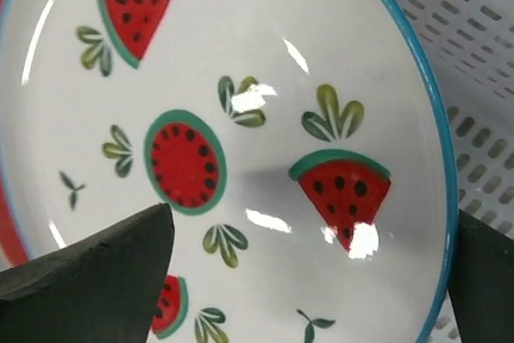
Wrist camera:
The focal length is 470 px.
How far in the gripper's pointing direction does the white plate at (214, 151) lie beyond the fingertips?
0.025 m.
